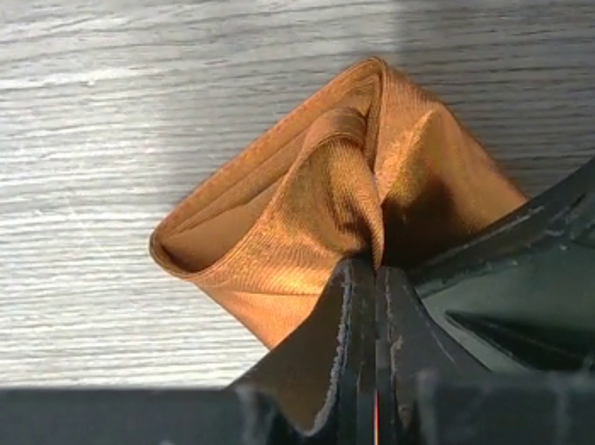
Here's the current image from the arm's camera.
Work out how far the gripper fingertips are from the fabric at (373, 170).
=> 1.0 inches
